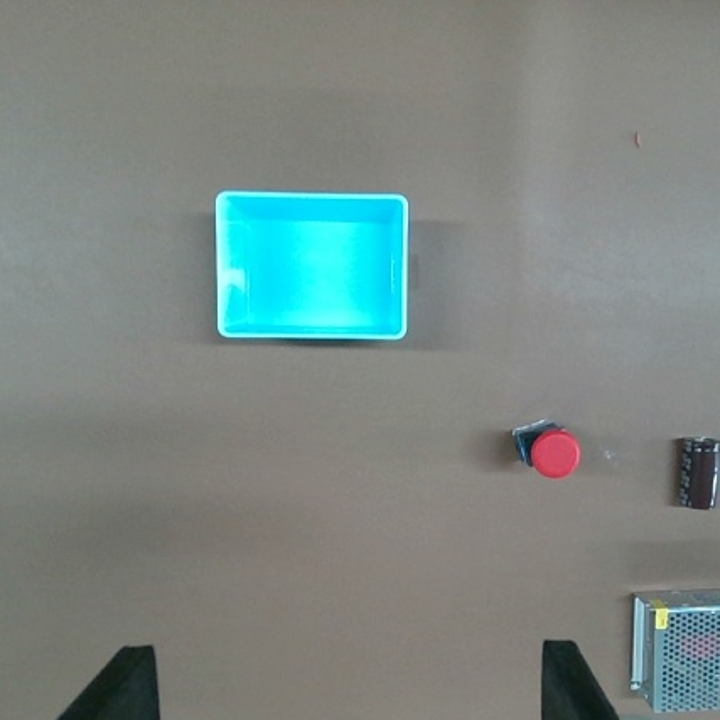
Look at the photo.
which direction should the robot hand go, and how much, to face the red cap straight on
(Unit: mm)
right 135 mm / up 1 mm

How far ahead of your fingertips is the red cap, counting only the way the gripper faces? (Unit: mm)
347 mm

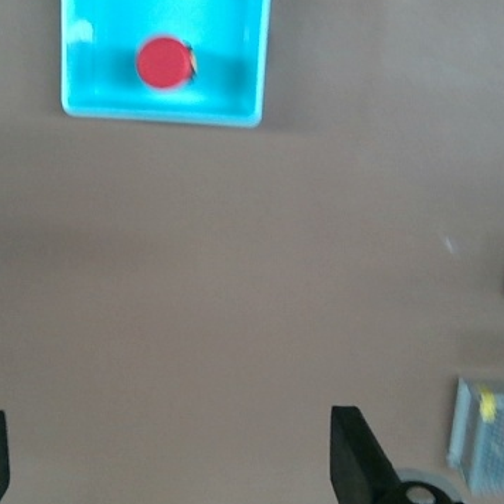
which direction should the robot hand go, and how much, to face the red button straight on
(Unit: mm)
left 18 mm / up 150 mm

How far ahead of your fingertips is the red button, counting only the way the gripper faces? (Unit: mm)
230 mm

